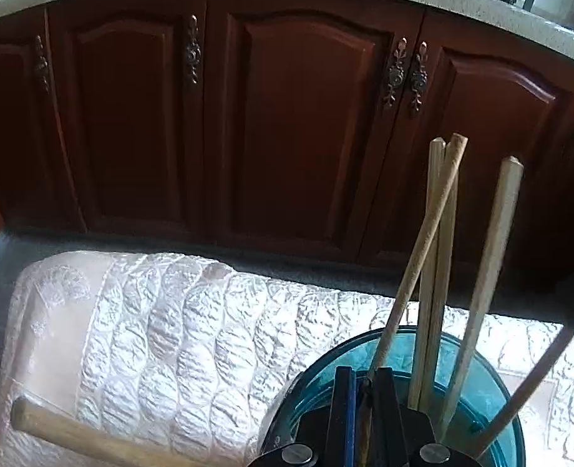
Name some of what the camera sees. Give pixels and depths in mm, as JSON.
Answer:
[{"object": "white quilted cloth", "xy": [166, 331], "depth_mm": 270}, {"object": "teal cup", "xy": [497, 443], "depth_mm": 136}]

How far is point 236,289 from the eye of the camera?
0.947 feet

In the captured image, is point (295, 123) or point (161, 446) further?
point (295, 123)

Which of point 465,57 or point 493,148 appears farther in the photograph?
point 493,148

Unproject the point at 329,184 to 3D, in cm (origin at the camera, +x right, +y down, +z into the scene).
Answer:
(9.4, -11.1, 86.5)

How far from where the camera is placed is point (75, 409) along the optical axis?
0.234 meters

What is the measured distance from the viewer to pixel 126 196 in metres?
0.951

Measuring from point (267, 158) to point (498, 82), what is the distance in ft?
1.675

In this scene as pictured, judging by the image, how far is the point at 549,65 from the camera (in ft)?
1.900

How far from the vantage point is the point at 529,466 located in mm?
223

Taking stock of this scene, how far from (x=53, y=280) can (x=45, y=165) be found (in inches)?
31.40

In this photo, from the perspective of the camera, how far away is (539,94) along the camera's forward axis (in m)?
0.625

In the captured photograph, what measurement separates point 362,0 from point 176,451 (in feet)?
2.295

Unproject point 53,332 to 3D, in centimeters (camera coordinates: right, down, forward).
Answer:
(-19.2, 6.9, 26.2)

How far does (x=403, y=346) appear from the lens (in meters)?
0.160

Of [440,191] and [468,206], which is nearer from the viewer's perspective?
[440,191]

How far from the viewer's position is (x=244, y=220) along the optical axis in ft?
3.163

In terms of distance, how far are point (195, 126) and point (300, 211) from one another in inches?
12.63
